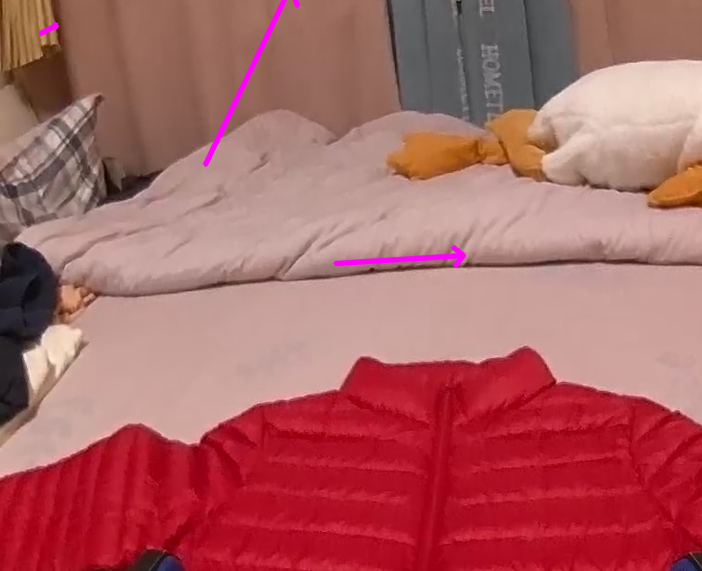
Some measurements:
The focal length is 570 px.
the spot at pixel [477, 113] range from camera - 144.6 cm
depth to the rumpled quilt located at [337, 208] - 93.1 cm
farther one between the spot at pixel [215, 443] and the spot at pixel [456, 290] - the spot at pixel [456, 290]
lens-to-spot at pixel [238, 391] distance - 61.3 cm
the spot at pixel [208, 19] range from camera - 146.3 cm
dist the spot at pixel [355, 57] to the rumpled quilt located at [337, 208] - 68.3 cm
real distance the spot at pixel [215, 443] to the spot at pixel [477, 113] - 122.5 cm
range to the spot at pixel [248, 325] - 75.6 cm
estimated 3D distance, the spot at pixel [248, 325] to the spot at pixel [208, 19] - 110.7 cm
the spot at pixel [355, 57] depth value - 142.2 cm
